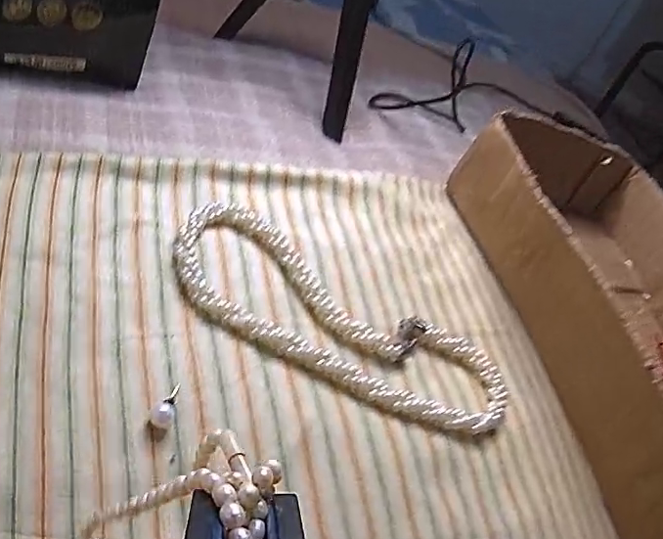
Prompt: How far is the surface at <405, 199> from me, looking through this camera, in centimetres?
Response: 35.1 cm

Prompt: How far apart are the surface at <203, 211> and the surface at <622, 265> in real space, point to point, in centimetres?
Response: 31.6 cm

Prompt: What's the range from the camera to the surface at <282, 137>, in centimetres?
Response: 34.9 cm

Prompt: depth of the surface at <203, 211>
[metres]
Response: 0.272 m

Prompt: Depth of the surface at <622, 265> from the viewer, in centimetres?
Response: 42.0 cm

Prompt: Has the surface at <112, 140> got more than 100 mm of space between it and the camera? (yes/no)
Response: yes

